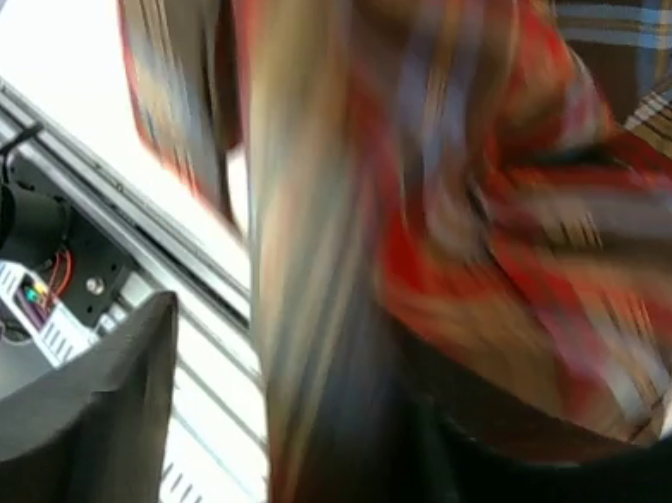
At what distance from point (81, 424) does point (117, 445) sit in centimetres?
1.8

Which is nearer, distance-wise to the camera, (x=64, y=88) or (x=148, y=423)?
(x=148, y=423)

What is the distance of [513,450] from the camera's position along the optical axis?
6.5cm

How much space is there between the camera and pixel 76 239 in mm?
551

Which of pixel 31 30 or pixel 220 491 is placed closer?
pixel 220 491

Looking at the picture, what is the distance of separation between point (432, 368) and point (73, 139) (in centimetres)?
56.7

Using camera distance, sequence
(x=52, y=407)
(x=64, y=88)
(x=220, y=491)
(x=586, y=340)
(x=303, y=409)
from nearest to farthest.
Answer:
1. (x=52, y=407)
2. (x=303, y=409)
3. (x=586, y=340)
4. (x=220, y=491)
5. (x=64, y=88)

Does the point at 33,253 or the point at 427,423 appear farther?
the point at 33,253

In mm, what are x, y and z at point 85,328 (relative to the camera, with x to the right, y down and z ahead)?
(-205, 63, 536)

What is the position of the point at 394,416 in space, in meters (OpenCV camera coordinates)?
(0.008, 0.024, 0.099)

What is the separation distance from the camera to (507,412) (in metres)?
0.083

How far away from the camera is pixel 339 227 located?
11.0 centimetres

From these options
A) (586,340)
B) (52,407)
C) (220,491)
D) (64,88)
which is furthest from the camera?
(64,88)

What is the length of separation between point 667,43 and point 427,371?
0.311 metres

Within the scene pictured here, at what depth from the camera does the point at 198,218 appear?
505 millimetres

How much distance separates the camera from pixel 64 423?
75 mm

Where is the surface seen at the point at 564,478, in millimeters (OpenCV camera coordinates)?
(15, 15, 46)

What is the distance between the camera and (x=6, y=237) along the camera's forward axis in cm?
50.1

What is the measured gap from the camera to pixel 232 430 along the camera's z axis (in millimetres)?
456

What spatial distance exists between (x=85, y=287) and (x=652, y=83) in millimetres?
425

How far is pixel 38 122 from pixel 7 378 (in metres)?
0.240

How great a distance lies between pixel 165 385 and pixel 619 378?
0.198 metres

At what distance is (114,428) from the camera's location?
9.0cm
